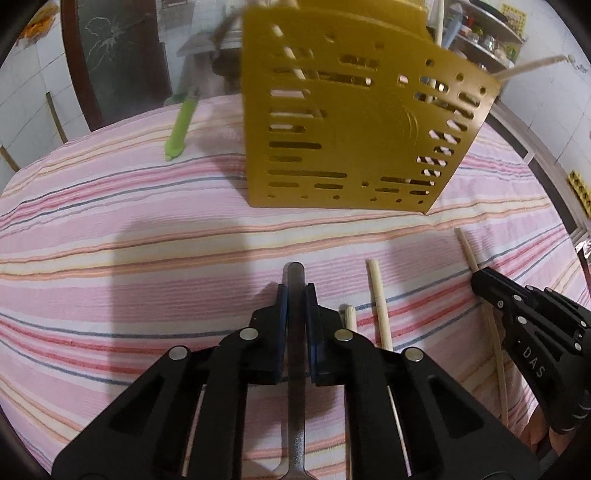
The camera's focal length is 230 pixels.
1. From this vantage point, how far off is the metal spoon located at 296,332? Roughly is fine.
11 cm
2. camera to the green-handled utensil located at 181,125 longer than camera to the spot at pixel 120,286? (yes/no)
yes
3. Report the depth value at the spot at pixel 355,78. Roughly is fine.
9 cm
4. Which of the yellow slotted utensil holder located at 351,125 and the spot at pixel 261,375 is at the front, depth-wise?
the spot at pixel 261,375
